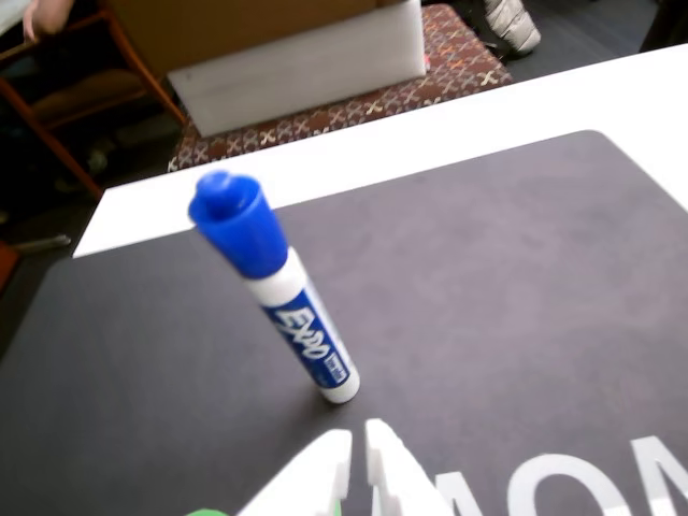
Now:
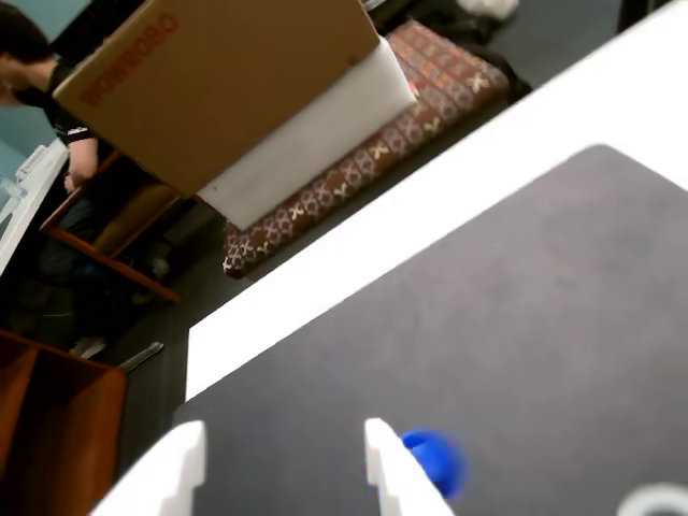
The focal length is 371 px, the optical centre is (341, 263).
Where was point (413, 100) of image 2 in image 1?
[422, 72]
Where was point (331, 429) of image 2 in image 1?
[229, 321]
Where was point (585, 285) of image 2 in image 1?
[543, 247]
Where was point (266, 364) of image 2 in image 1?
[178, 244]
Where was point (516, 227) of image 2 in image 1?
[493, 181]
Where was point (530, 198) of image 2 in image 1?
[516, 160]
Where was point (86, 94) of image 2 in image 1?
out of view
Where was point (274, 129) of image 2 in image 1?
[274, 37]
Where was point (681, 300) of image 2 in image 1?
[633, 282]
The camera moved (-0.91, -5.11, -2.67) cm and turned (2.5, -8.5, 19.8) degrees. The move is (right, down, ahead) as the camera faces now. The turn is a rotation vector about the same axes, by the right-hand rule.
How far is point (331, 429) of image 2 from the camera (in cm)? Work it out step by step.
In image 1: (229, 321)
Lens distortion: small
Without the rotation = (229, 321) rotated by (-2.5, 8.5, -19.8) degrees = (313, 360)
Disparity in y = 360 − 429 = -69 px
Pixels from centre = 360 − 263 = 97 px
Depth = (focal length × move down − pixels from centre × move ahead) ÷ disparity = (371 × (-5.11) − 97 × (-2.67)) ÷ (-69) = (-1895.81 − (-258.99)) ÷ (-69) = -1636.82 ÷ (-69) = 23.7 cm
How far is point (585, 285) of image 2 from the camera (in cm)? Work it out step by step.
In image 1: (543, 247)
Lens distortion: small
Without the rotation = (543, 247) rotated by (-2.5, 8.5, -19.8) degrees = (602, 178)
Disparity in y = 178 − 285 = -107 px
Pixels from centre = 178 − 263 = -85 px
Depth = (focal length × move down − pixels from centre × move ahead) ÷ disparity = (371 × (-5.11) − (-85) × (-2.67)) ÷ (-107) = (-1895.81 − 226.95) ÷ (-107) = -2122.76 ÷ (-107) = 19.8 cm
